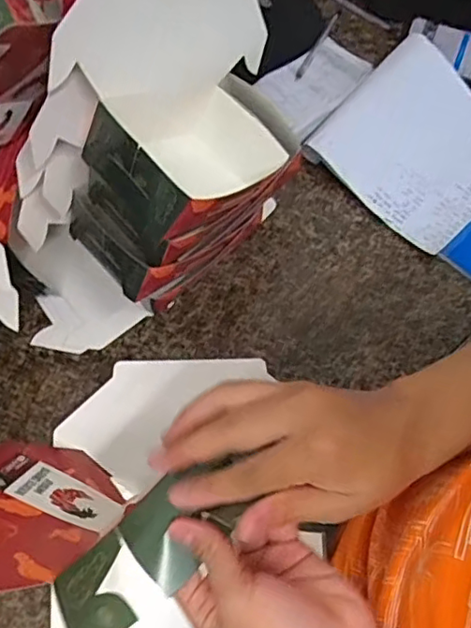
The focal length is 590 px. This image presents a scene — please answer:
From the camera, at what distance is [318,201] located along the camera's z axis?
0.74 metres

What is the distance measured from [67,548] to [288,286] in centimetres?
38.7

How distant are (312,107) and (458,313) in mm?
309

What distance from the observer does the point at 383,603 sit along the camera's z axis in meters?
0.35

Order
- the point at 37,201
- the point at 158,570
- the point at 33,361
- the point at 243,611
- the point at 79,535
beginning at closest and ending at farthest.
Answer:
the point at 243,611, the point at 158,570, the point at 79,535, the point at 37,201, the point at 33,361

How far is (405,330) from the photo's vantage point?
0.68 metres

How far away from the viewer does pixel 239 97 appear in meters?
0.65

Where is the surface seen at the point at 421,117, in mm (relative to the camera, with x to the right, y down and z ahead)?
(229, -239, 758)

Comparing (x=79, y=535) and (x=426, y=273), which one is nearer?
(x=79, y=535)

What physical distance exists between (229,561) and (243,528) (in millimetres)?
31

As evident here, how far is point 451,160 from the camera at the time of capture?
0.75 m

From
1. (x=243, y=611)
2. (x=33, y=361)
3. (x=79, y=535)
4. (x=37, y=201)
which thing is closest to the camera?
(x=243, y=611)

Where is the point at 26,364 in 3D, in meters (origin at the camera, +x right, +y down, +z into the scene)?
(-0.236, 0.058, 0.666)

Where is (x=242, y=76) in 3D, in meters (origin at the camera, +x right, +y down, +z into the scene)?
(0.007, -0.251, 0.656)

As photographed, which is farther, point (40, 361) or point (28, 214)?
point (40, 361)

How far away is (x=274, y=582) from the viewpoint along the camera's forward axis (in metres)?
0.33

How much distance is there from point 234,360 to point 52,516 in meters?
0.27

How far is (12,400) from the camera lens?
0.65 meters

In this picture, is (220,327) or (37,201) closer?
(37,201)

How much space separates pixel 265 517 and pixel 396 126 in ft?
1.88

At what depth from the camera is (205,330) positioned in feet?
2.24

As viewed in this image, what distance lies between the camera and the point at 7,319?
606 mm

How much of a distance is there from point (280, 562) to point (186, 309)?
1.240 feet
